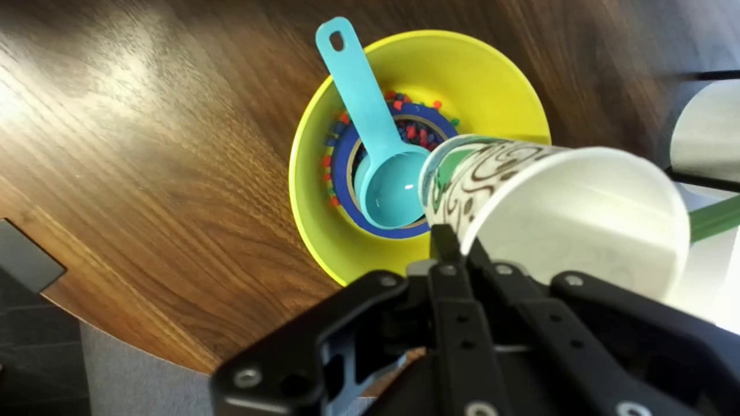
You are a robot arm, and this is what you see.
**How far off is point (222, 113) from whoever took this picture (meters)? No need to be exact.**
0.29 m

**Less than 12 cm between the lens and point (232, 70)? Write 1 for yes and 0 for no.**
0

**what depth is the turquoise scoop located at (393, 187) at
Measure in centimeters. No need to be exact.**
29 cm

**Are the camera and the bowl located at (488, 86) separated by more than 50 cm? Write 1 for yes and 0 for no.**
0

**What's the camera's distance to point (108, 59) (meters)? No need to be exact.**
0.27 m

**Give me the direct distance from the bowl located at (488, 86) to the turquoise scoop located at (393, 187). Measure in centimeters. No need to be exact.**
9 cm

